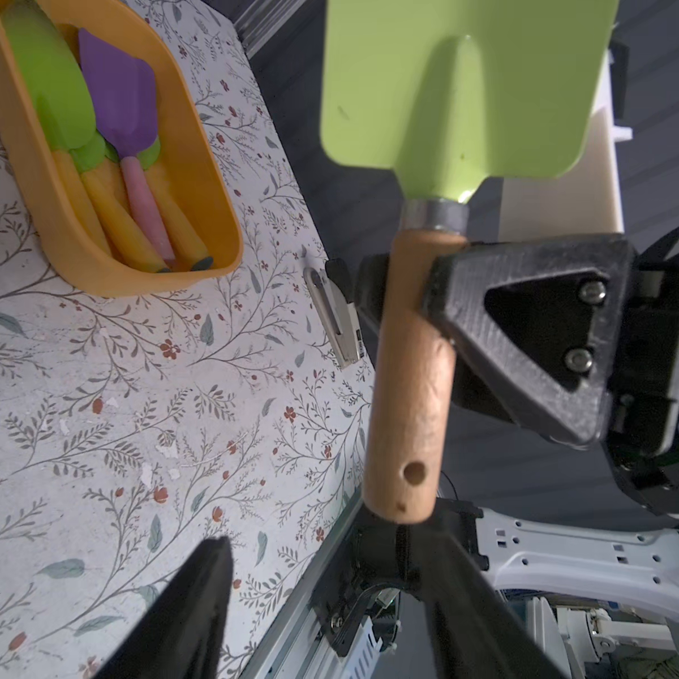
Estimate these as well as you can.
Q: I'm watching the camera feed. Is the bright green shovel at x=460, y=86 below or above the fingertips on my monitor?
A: In the image, the bright green shovel at x=460, y=86 is above the fingertips.
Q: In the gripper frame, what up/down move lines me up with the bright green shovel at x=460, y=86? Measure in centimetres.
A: It's 9.9 cm up in the gripper's frame.
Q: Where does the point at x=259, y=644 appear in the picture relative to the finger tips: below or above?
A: In the picture, the point at x=259, y=644 is below the finger tips.
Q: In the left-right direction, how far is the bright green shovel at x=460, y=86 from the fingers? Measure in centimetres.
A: 3.7 cm to the right, more or less.
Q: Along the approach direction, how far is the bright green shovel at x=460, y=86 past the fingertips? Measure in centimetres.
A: 5.7 cm forward.
